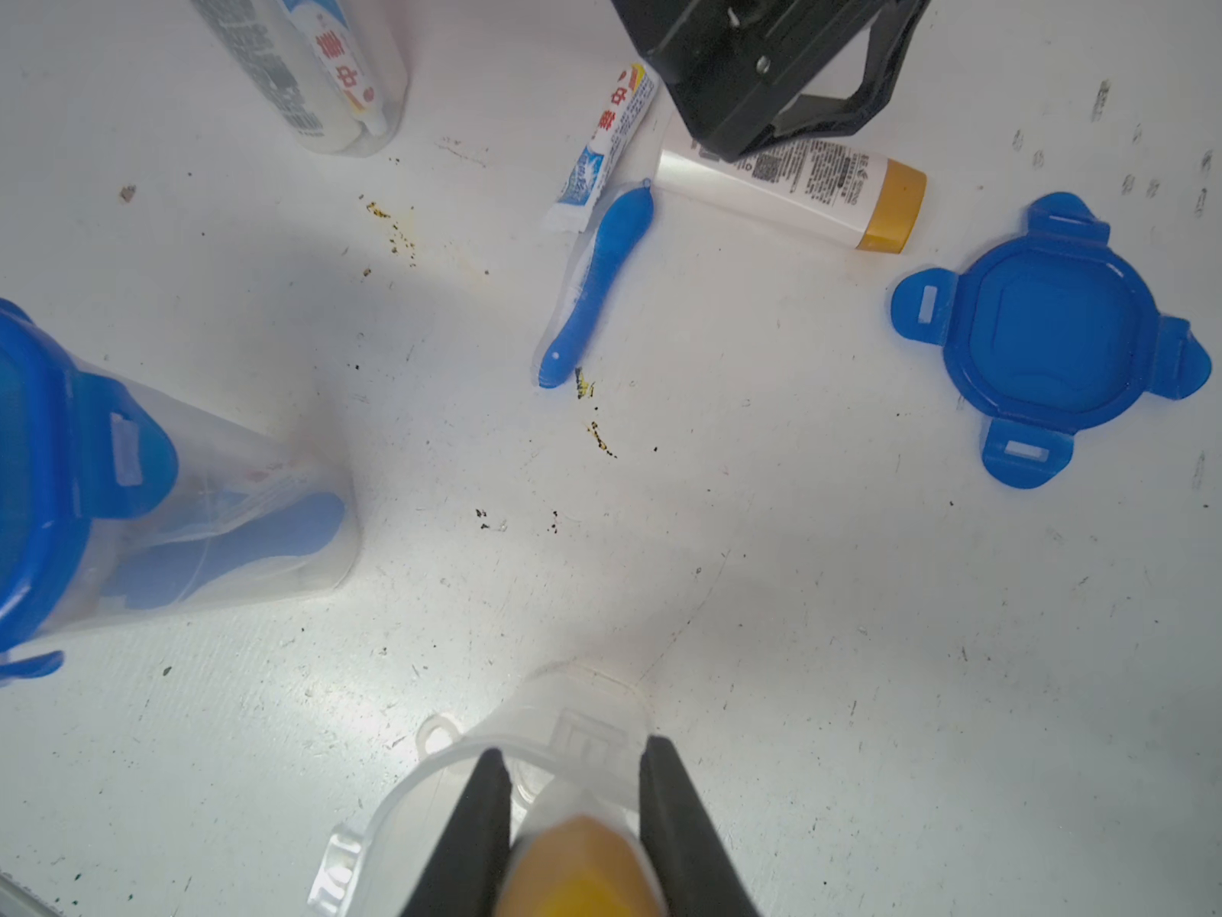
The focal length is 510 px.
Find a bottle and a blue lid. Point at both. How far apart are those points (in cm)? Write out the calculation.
Bottle: at (316, 52), depth ≈ 22.8 cm
Blue lid: at (1059, 341), depth ≈ 22.7 cm
Offset across the image ≈ 35.1 cm
Depth offset = 22.8 − 22.7 = 0.1 cm
Distance = √(offset across the image² + depth offset²) = √(35.1² + 0.1²) = 35.1 cm
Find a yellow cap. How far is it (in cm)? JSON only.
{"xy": [901, 196], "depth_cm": 23.3}
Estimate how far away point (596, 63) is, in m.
0.280
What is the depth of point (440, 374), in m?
0.261
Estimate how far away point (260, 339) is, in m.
0.274
